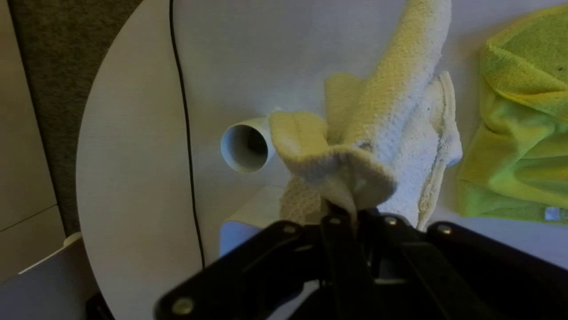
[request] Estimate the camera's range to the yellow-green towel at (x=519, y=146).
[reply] I'd say 17.4 inches.
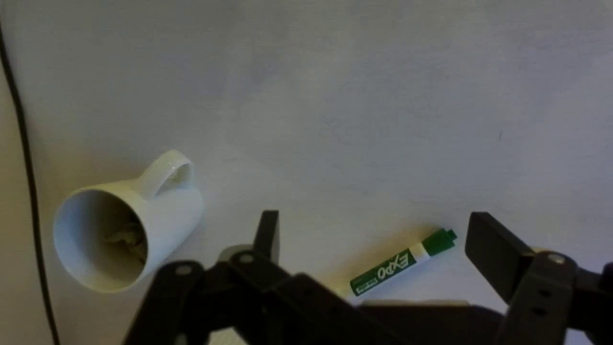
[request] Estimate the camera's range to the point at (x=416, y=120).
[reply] I'd say 12.1 inches.
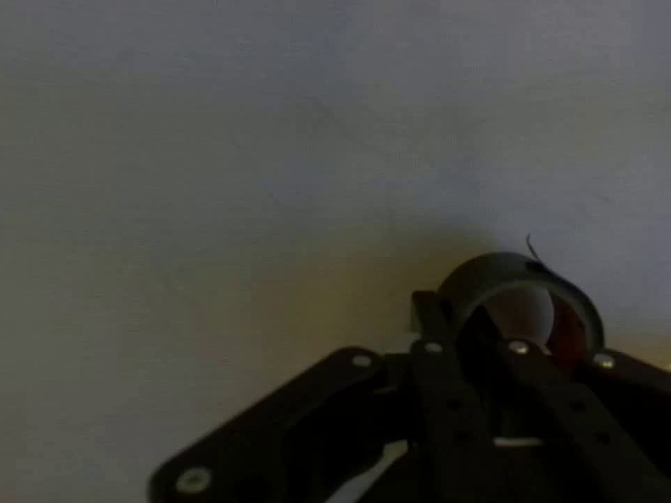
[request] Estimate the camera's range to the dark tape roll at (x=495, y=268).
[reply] I'd say 6.4 inches.
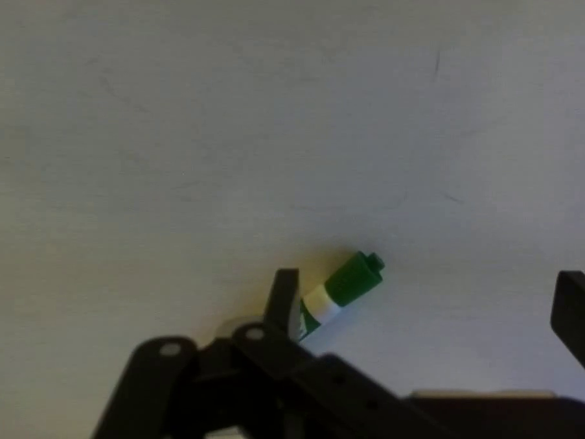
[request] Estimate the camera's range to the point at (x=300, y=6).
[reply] I'd say 7.7 inches.
